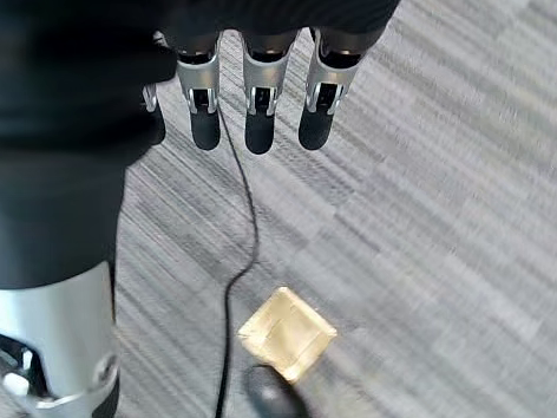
* **farther from viewpoint pixel (x=216, y=119) vs pixel (x=198, y=157):** pixel (x=198, y=157)
* **farther from viewpoint pixel (x=39, y=327) vs pixel (x=263, y=397):** pixel (x=263, y=397)
* **pixel (x=281, y=356) observed depth:** 55.9 centimeters
* **distance from camera to pixel (x=247, y=273):** 59.0 centimeters
* **viewer distance to pixel (x=184, y=222):** 60.9 centimeters
* **d(pixel (x=184, y=222), pixel (x=39, y=327)):** 56.5 centimeters
